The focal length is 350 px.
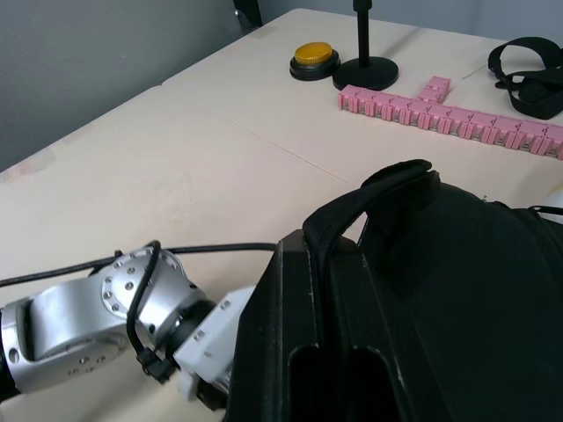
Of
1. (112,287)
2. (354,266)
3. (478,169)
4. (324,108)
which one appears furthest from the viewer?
(324,108)

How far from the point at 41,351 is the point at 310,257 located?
8.55 inches

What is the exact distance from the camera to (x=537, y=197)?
321 millimetres

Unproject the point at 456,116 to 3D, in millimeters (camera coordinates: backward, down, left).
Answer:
(-401, -110, -204)

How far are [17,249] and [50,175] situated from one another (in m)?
0.15

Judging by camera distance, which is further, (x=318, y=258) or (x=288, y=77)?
(x=288, y=77)

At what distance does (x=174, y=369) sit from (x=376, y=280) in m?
0.20

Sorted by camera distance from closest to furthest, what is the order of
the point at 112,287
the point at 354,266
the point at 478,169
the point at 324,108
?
the point at 354,266
the point at 112,287
the point at 478,169
the point at 324,108

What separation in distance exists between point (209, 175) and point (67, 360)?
267 mm

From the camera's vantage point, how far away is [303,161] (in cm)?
42.4

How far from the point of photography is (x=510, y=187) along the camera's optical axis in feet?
1.10

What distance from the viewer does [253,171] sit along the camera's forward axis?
42.9cm

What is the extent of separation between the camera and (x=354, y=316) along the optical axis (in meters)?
0.06

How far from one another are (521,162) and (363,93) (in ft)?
0.68

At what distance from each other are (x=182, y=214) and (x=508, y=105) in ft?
1.39

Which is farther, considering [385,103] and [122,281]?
[385,103]

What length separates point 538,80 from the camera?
0.42 meters

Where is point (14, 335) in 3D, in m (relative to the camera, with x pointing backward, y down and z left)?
(-0.208, 0.076, 0.162)

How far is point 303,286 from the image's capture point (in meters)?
0.07

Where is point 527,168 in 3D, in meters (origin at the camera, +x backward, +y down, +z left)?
(-0.349, -0.043, -0.251)

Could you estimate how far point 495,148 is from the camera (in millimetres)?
378

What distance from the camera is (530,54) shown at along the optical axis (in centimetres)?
49.5

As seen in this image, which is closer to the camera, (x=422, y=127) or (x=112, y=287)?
(x=112, y=287)
